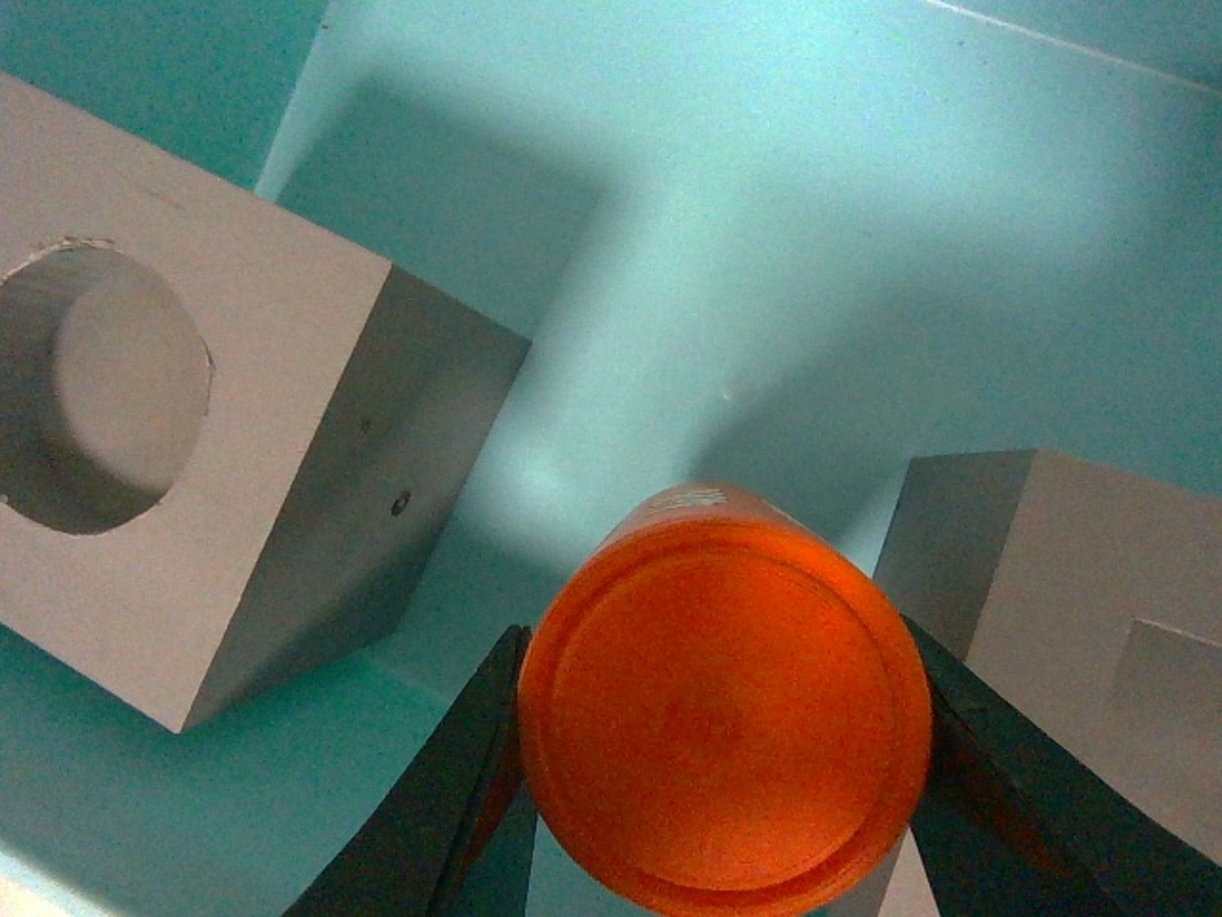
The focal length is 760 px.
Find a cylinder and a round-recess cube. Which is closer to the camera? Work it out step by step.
Cylinder: at (726, 713), depth ≈ 8.3 cm
Round-recess cube: at (212, 480), depth ≈ 13.2 cm
Comparison: 8.3 < 13.2
Closer: cylinder
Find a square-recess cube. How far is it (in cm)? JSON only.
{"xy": [1089, 612], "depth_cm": 11.0}
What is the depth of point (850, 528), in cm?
19.3
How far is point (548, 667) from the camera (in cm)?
8.3
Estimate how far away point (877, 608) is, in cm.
8.0
